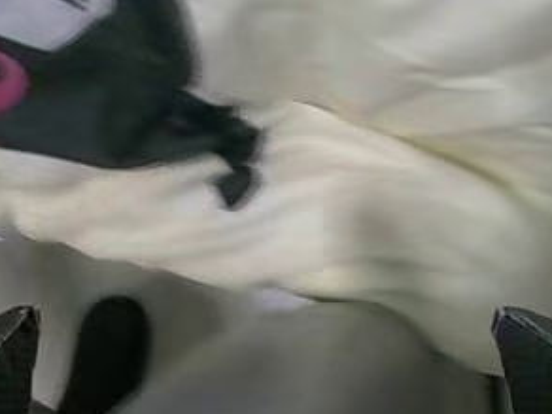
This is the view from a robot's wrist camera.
Which is further off, the surface at (40, 163) or the surface at (392, 69)?
The surface at (40, 163)
Is the surface at (0, 333) further away from the camera than the surface at (479, 140)?
Nope
How much is the distance from the surface at (392, 69) to the surface at (220, 10)? Round it.
~5 cm
From where the camera stands, is the surface at (38, 180) or the surface at (431, 76) closer?
The surface at (431, 76)
Give me the range from the camera to the surface at (220, 10). Round it.
~21 cm
need distance the surface at (431, 76) to the surface at (479, 140)
Round it.
~3 cm
Any idea how far the surface at (38, 180) is from the surface at (0, 333)? Round it.
~18 cm
